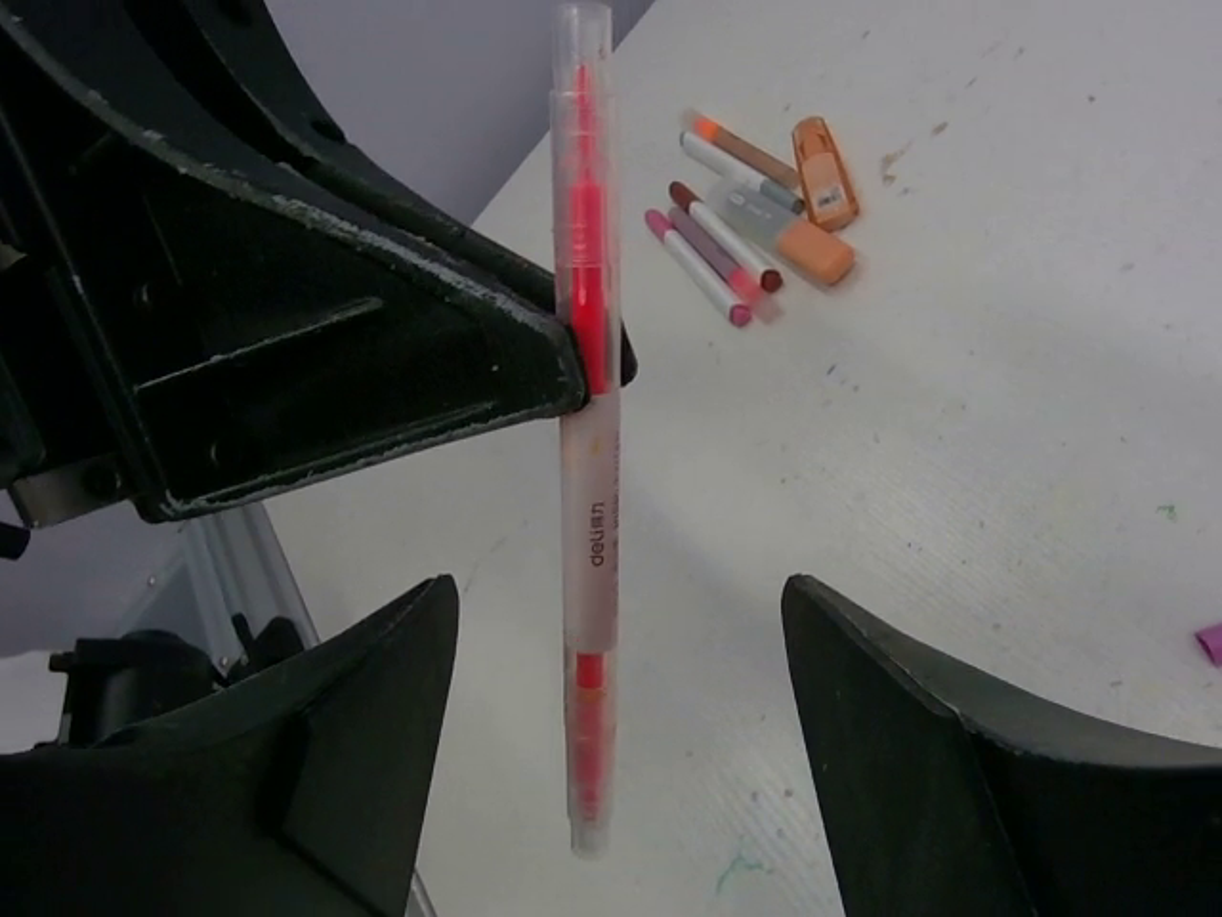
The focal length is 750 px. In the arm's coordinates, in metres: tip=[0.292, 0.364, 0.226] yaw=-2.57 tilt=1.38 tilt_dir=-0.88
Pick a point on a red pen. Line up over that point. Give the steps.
Red pen: at (583, 176)
Where the gripper would land: (619, 560)
Gap right in the picture ≈ 0.033 m, after correcting for the viewing angle (in raw pixels, the point is left of the landing spot)
Gap up in the picture ≈ 0.030 m
Picture right, in the arm's axes = (cos(yaw), sin(yaw)) = (cos(-2.57), sin(-2.57)) = (-0.841, -0.541)
Picture up, in the arm's axes = (-sin(yaw), cos(yaw)) = (0.541, -0.841)
Move = gap right × picture right + gap up × picture up = 0.033 × (-0.841, -0.541) + 0.030 × (0.541, -0.841) = (-0.012, -0.043) m
New position = tip + move = (0.292, 0.364) + (-0.012, -0.043) = (0.280, 0.321) m
Length of the move = √((-0.012)² + (-0.043)²) = 0.045 m
Lined up before moving (within 0.02 m)? 0.045 ≥ 0.02, so no
